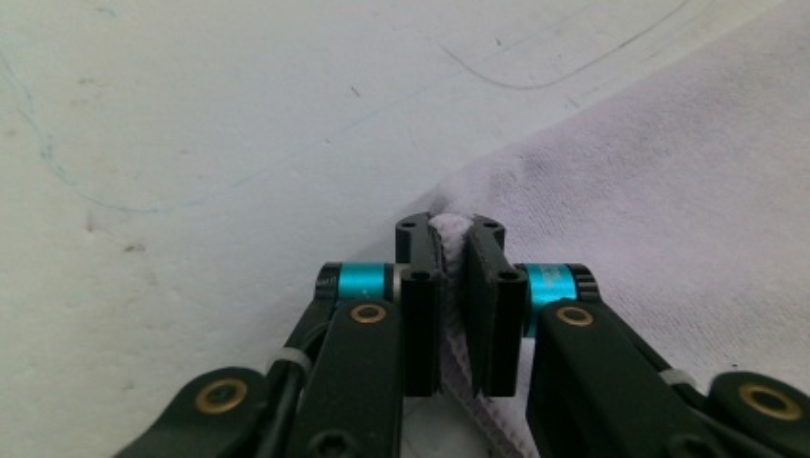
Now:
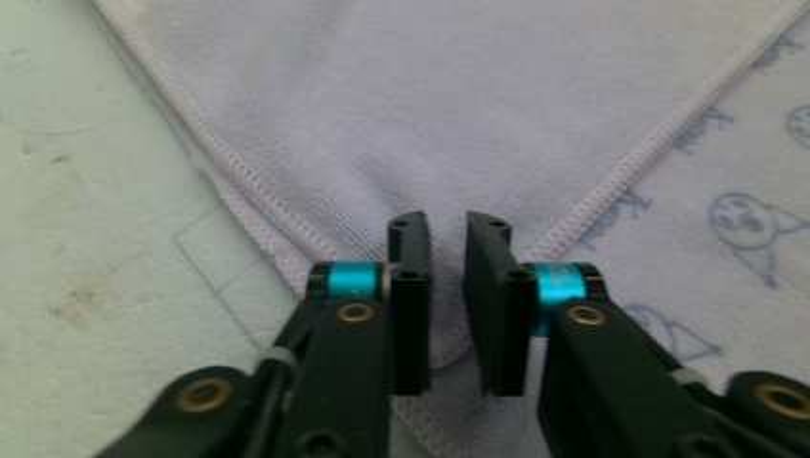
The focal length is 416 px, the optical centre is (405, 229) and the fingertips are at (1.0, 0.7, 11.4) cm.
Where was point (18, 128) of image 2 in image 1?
[83, 193]
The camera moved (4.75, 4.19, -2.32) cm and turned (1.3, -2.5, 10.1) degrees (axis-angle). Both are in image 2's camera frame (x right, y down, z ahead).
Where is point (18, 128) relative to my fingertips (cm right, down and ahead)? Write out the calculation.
Match in image 1: (83, 193)
Lens distortion: small
Without the rotation = (83, 193) rotated by (-1.3, 2.5, -10.1) degrees = (111, 257)
Disparity in y = 257 − 128 = 129 px
Pixels from centre = 257 − 229 = 28 px
Depth = (focal length × move down − pixels from centre × move ahead) ÷ disparity = (416 × 4.19 − 28 × (-2.32)) ÷ 129 = (1743.04 − (-64.96)) ÷ 129 = 1808 ÷ 129 = 14.0 cm
Right of the camera ≈ -13.2 cm
Down from the camera ≈ -3.4 cm
Offset = (right, down, depth) − fingertips = (-13.2, -3.4, 14.0) − (1.0, 0.7, 11.4) = (-14.2, -4.1, 2.6) cm
Would closing now pinch that exact spot? no
